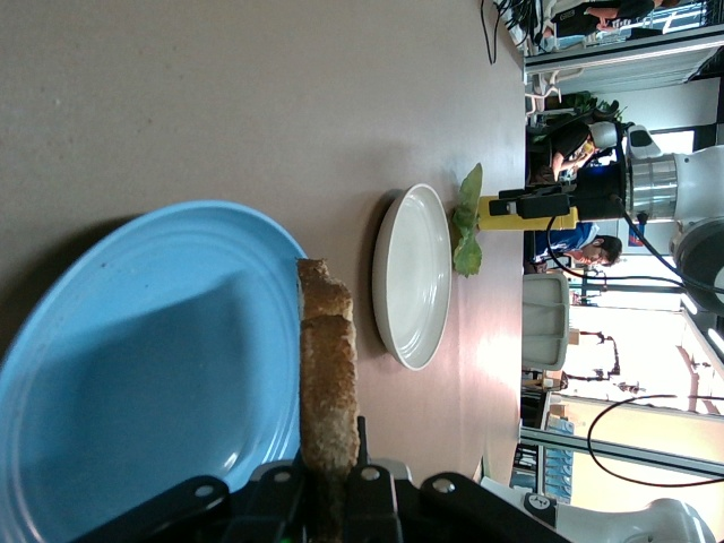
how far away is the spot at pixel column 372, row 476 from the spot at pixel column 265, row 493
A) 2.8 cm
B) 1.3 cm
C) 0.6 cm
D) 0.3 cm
A) 2.8 cm
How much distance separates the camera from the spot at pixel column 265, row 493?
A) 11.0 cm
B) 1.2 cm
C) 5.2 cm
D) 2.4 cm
A) 11.0 cm
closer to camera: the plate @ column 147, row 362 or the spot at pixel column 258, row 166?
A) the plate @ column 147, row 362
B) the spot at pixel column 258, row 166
A) the plate @ column 147, row 362
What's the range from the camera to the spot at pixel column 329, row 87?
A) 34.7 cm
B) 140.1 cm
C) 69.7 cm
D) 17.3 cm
A) 34.7 cm
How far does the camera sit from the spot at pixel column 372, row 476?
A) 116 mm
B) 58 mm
A) 116 mm
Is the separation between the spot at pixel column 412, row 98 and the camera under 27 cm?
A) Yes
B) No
B) No
